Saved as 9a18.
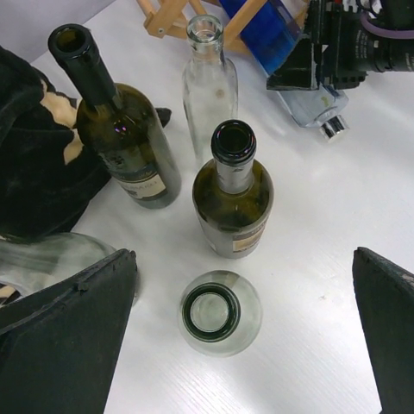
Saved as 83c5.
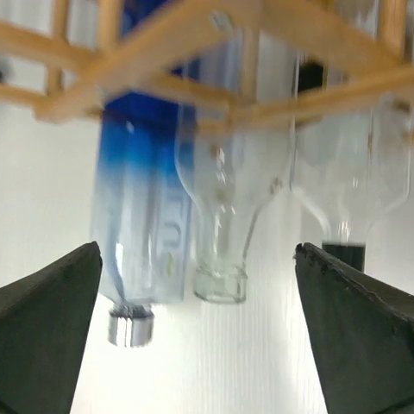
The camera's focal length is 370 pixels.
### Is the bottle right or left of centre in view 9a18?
left

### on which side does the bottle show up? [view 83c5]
left

